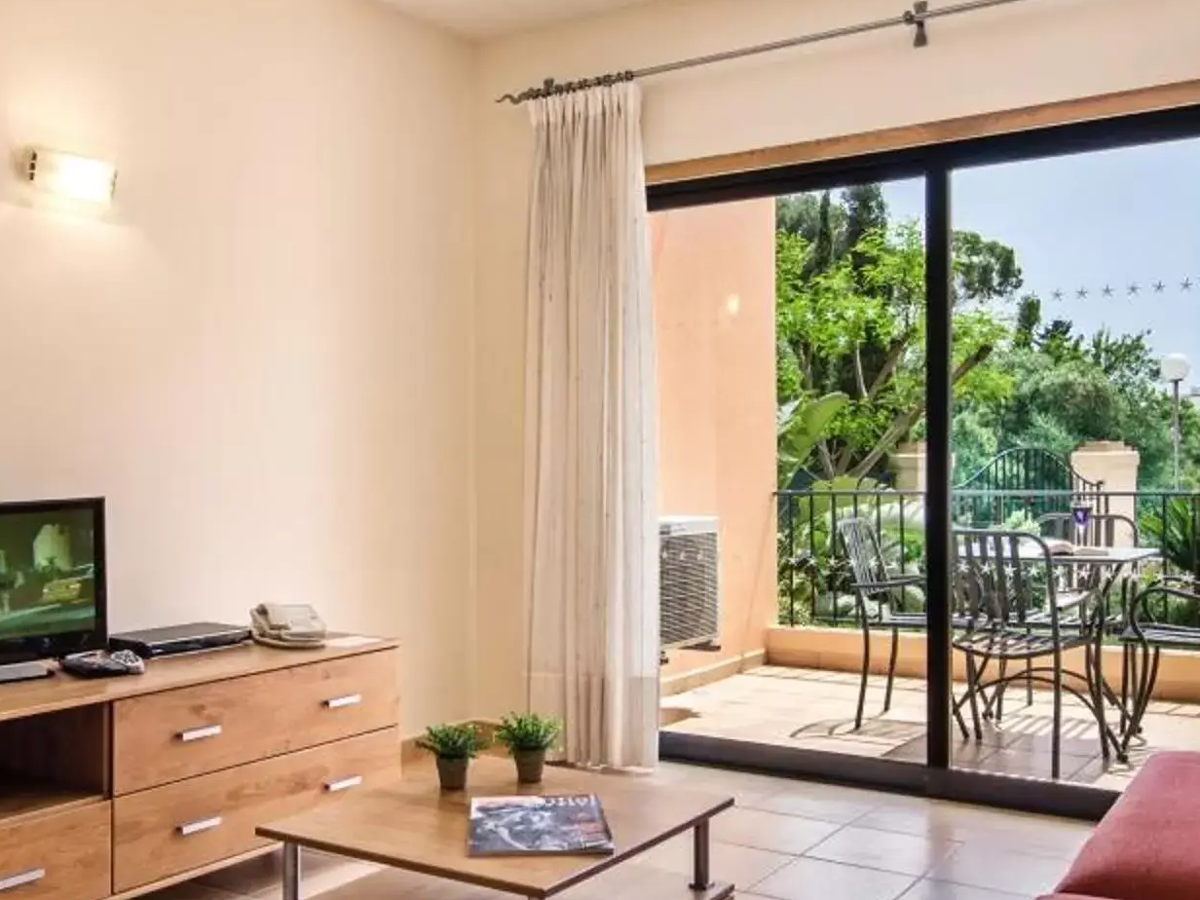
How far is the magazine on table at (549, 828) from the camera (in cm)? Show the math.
Edges: (468, 828), (609, 824)
Real span ≈ 25.5 cm
Apparent span = √((609 − 468)² + (828 − 824)²) = 141 px
Focal length ≈ 1310 px
Depth = focal length × real span / apparent span = 1310 × 25.5 / 141 = 236.9 cm
